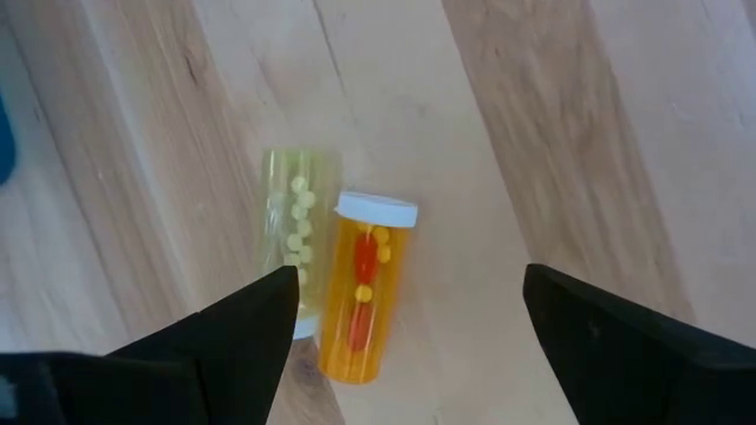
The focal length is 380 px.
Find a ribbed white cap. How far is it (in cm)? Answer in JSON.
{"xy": [376, 210], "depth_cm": 11.9}
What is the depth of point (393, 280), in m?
0.14
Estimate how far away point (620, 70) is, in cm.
13.1
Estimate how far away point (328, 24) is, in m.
0.14
